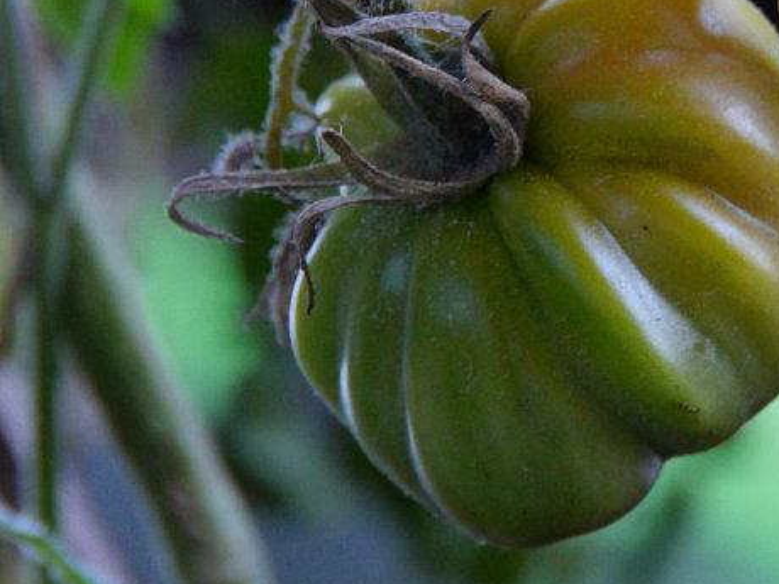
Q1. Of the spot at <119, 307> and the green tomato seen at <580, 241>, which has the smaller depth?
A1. The green tomato seen at <580, 241>

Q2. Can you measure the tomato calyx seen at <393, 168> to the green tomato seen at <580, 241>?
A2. 3.2 cm

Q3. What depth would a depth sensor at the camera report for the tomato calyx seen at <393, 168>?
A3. 28.7 cm

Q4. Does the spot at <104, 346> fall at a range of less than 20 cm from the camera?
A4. No

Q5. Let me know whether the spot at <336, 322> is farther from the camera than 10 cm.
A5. Yes

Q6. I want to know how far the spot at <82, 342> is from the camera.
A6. 40.9 cm

